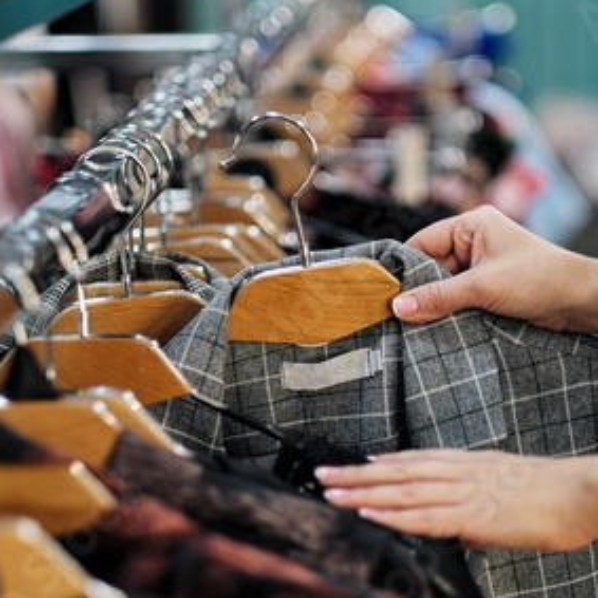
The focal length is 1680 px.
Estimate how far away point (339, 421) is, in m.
1.286
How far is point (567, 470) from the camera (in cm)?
112.6
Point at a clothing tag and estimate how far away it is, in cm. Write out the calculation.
Position in the image: (332, 370)
Edges: (284, 381), (381, 360)
Size in the image = sqrt((381 - 284)**2 + (381 - 360)**2) = 99 px
Physical size ~ 7.6 cm
Distance = focal length * physical size / size in the image = 1680 * 7.6 / 99 = 129.0 cm
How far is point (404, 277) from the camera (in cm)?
126.9
